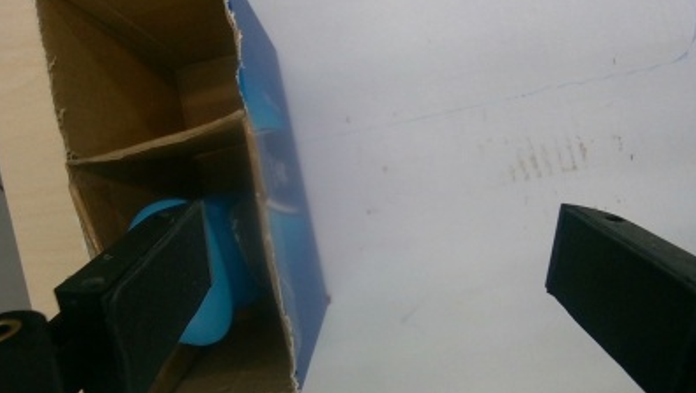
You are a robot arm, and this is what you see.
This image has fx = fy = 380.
Q1. nearer the camera? the cardboard divider at pixel [155, 146] or pixel [366, 7]
1: the cardboard divider at pixel [155, 146]
2: pixel [366, 7]
A1. 1

Q2. Which is nearer in depth, pixel [215, 51] or pixel [273, 162]?
1: pixel [273, 162]
2: pixel [215, 51]
A2. 1

Q3. Depth reading at pixel [194, 162]?
1: 34 cm
2: 58 cm
3: 19 cm
A3. 1

